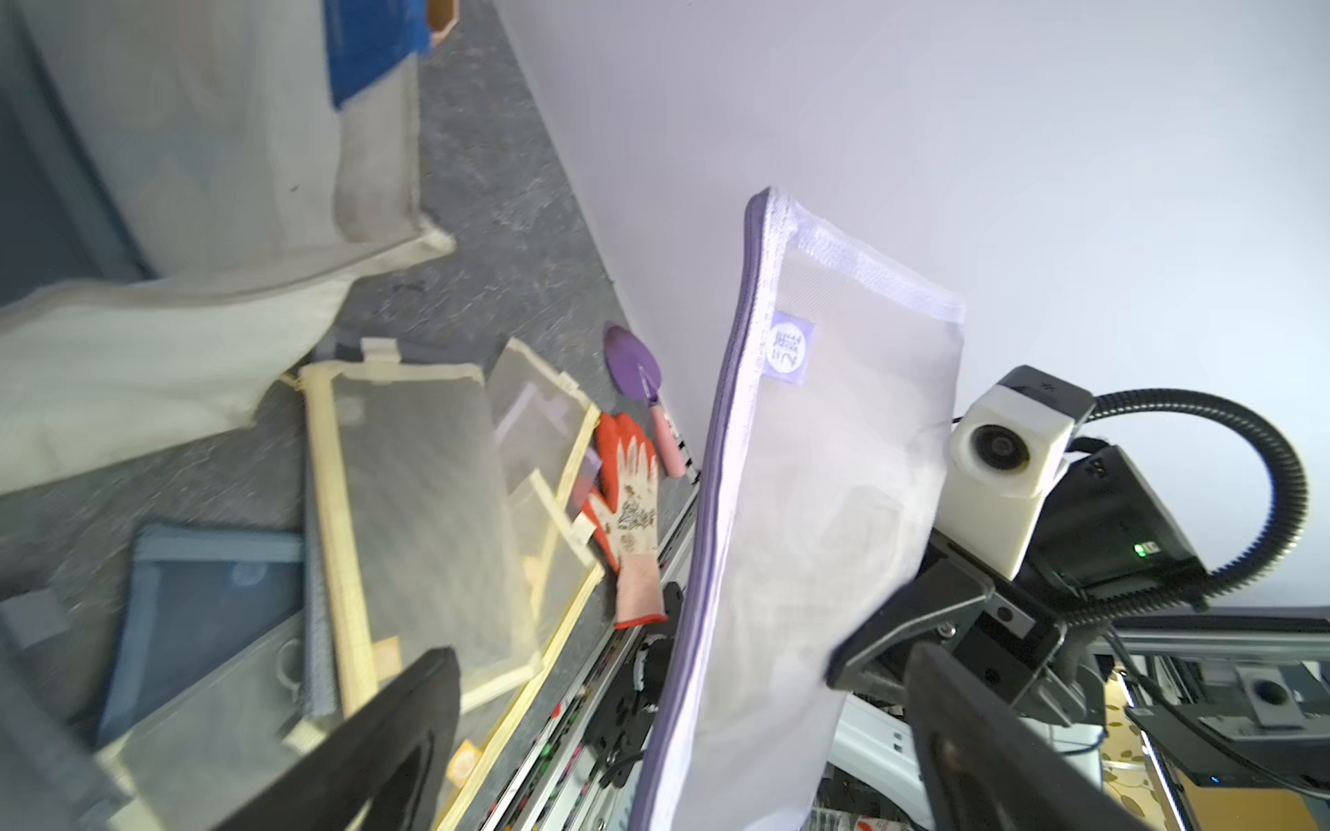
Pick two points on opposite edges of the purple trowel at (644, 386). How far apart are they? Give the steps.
Physical size ≈ 16.8 cm
Endpoints: (610, 326), (678, 445)
Size in the image = √((678 − 610)² + (445 − 326)²) = 137 px
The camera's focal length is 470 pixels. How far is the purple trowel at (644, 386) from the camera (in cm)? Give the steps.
Distance from the camera = focal length × physical size / size in the image = 470 × 16.8 / 137 = 57.6 cm
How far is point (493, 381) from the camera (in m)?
0.421
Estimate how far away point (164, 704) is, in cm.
22.9
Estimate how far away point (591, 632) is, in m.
0.465
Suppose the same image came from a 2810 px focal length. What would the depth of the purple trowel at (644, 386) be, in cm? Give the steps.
Distance from the camera = focal length × physical size / size in the image = 2810 × 16.8 / 137 = 344.6 cm
